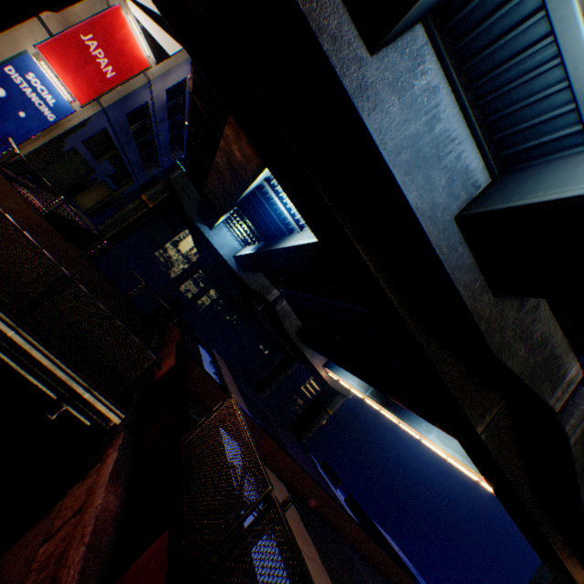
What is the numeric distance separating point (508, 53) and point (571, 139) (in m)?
1.81

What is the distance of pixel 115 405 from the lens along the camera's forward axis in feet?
21.3

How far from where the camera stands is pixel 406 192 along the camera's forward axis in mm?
5387

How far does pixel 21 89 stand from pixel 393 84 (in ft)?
56.7

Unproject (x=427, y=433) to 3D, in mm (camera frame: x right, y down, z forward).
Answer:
(9506, 9954, 20484)

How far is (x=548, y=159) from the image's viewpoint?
210 inches

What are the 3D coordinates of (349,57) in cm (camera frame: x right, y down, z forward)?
(94, -383, 476)

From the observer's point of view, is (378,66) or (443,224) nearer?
(378,66)

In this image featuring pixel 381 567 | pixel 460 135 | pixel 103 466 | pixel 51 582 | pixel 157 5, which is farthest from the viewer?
pixel 381 567

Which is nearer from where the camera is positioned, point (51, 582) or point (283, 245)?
point (51, 582)

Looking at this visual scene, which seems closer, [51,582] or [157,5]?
[51,582]

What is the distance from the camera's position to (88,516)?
13.0 ft

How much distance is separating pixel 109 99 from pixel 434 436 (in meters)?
28.6

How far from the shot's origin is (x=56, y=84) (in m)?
14.2

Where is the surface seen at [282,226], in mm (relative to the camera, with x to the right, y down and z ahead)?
(-565, -3847, 17219)

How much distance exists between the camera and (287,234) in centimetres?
1736

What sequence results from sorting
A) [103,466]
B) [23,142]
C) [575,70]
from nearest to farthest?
[575,70] < [103,466] < [23,142]

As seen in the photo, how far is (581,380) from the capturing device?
9266mm

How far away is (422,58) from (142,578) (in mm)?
8459

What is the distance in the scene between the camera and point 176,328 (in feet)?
45.8

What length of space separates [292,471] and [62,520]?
1066cm

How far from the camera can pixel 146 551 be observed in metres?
3.28

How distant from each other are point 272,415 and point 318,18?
29422 mm
